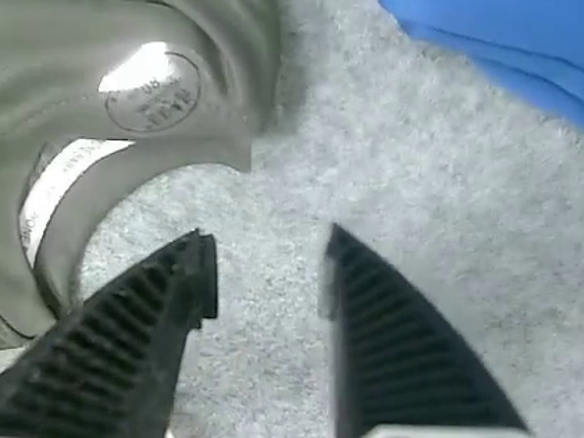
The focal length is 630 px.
| farther one between point (262, 399) and point (441, 98) | point (262, 399) |
| viewer distance to point (476, 331) (cm) | 25.3 |
| point (524, 390) vs point (356, 66) farther | point (524, 390) |
| straight-line distance point (317, 355) to point (262, 399) (cm) | 3.5 |
| greater camera distance (point (317, 355), point (390, 205)) | point (317, 355) |
| estimated 3D distance, point (476, 331) to point (441, 98) (cm) | 10.0 |
